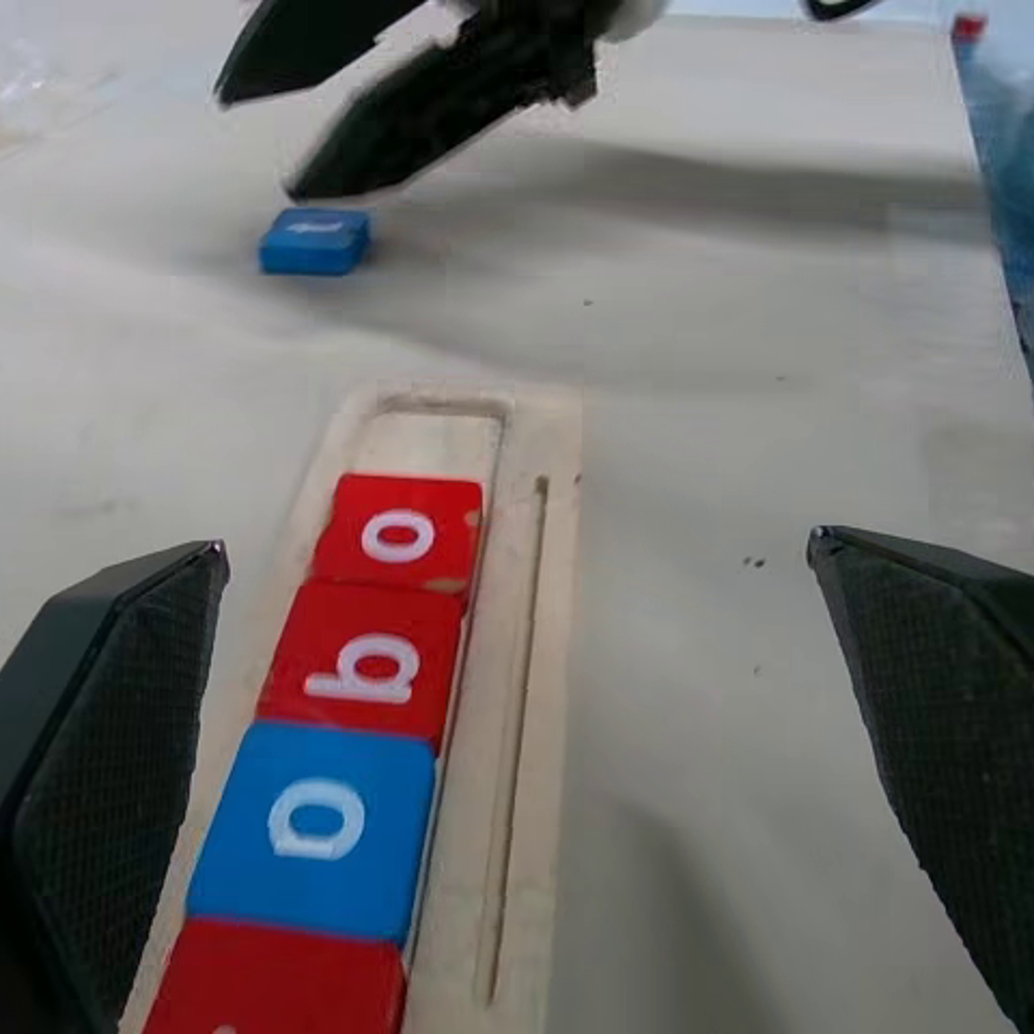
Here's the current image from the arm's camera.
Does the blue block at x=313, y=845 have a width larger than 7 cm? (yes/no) No.
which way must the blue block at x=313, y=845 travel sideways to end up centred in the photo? Right.
